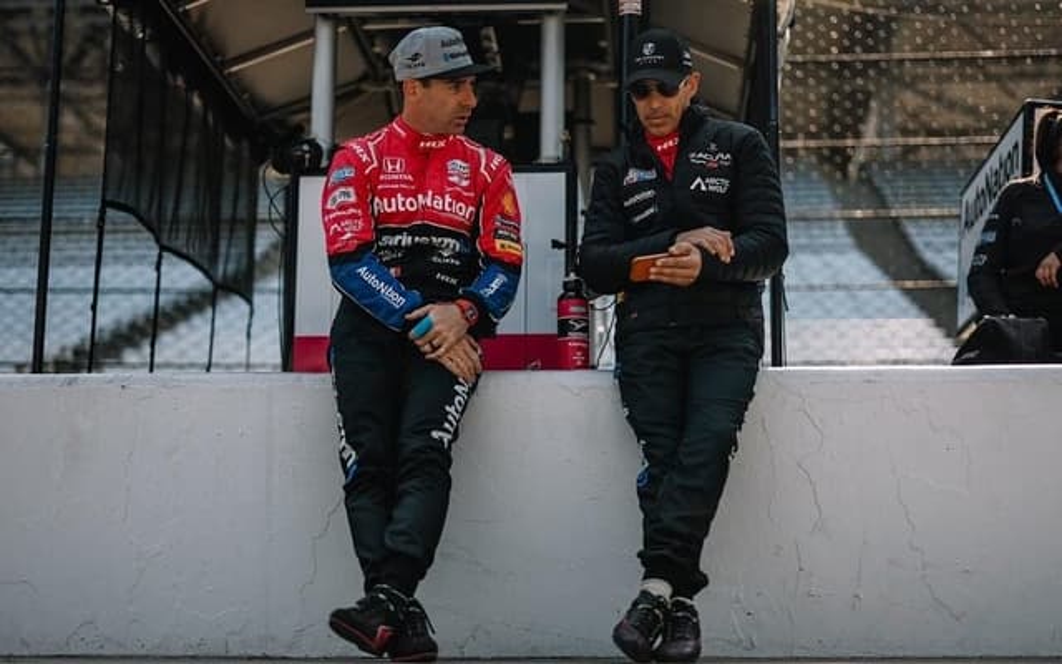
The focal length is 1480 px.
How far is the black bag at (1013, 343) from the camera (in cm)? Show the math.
Edges: (954, 354), (1061, 354)
True size ≈ 32.8 cm
Size in pixels = 1061 - 954 = 107 px
Depth = focal length · true size / size in pixels = 1480 · 32.8 / 107 = 453.7 cm
